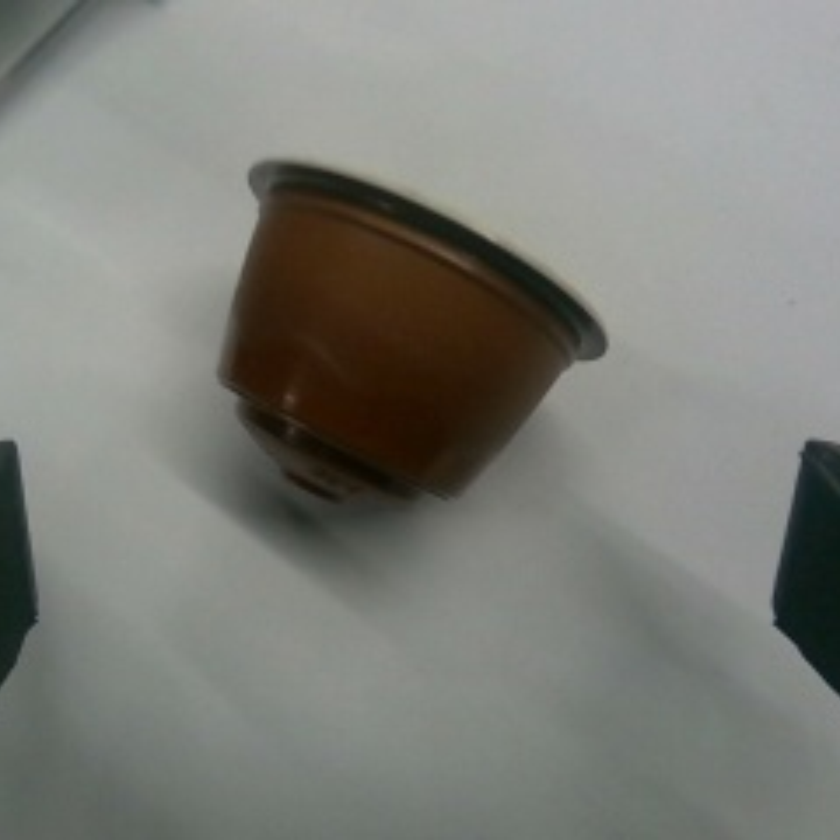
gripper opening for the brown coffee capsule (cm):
4.1
